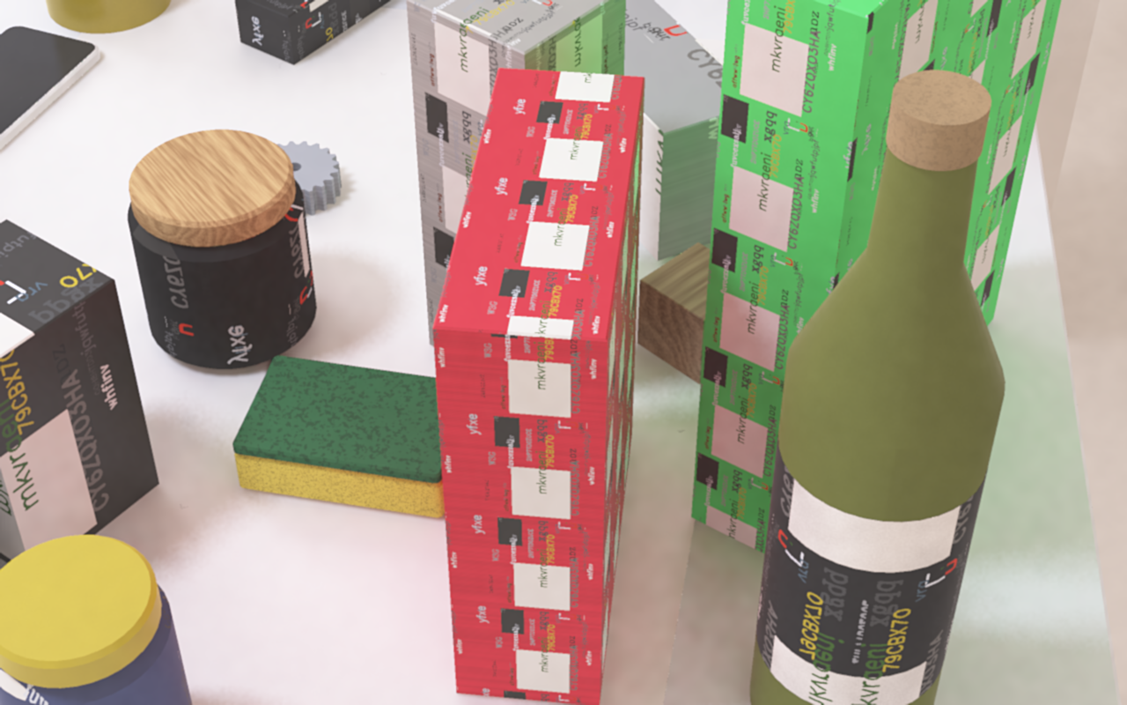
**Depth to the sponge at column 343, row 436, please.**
82.4 centimeters

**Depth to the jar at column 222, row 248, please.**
84.8 centimeters

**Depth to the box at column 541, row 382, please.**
62.6 centimeters

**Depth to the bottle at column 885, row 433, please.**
59.8 centimeters

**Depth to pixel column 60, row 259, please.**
76.7 centimeters

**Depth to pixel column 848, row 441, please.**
60.4 centimeters

